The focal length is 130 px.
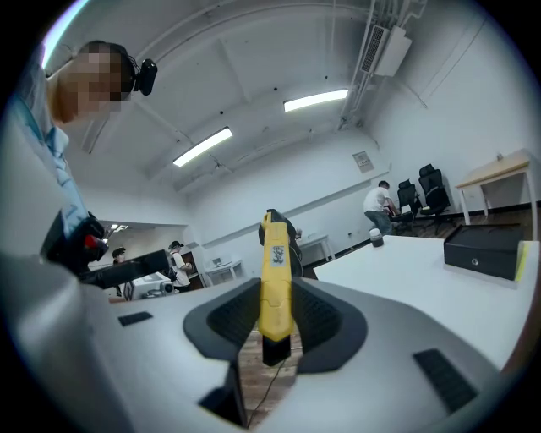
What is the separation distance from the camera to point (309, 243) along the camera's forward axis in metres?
2.11

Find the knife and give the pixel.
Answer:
(275, 280)

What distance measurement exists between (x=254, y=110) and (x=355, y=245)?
3746 mm

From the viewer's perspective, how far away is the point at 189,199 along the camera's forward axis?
3479mm

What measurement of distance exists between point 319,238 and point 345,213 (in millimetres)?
1353

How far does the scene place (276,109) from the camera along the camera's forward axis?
214.9 centimetres

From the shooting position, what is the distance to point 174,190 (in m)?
3.00

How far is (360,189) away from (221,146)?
3546 mm

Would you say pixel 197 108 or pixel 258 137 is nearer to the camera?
pixel 197 108

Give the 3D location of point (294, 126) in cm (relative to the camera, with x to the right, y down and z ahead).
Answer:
(49.0, -212.3, 265.2)

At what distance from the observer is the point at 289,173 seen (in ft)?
10.17

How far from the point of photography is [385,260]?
0.48m

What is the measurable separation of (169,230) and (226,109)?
3975 millimetres

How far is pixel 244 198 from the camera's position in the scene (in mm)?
3230

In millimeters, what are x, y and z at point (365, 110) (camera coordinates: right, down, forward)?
(2455, -2815, 2363)

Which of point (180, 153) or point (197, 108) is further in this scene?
point (180, 153)

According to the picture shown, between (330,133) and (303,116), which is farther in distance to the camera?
(330,133)

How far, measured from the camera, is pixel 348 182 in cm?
285.7
